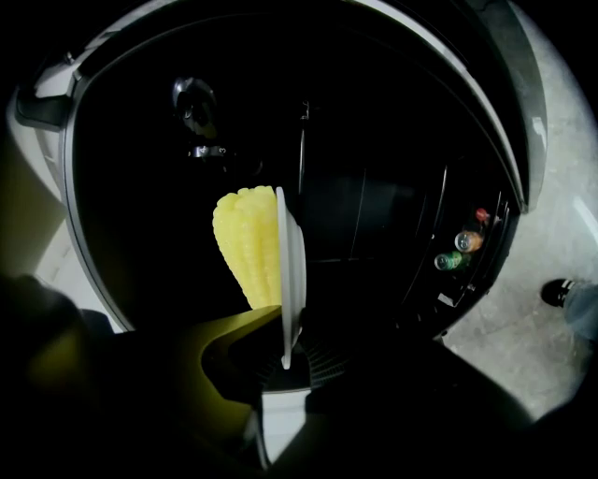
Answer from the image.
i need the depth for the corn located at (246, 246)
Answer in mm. About 99 millimetres from the camera.
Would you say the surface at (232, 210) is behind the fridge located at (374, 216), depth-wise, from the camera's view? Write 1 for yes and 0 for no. 0
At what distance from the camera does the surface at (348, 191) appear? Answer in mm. Approximately 351 millimetres.
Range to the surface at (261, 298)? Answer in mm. It's about 109 millimetres away.
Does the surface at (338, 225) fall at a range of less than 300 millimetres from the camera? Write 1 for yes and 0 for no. 0
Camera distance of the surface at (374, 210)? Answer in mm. Approximately 381 millimetres.
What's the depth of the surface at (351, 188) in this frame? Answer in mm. I'd estimate 349 millimetres.
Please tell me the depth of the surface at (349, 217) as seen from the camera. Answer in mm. Roughly 380 millimetres from the viewpoint.
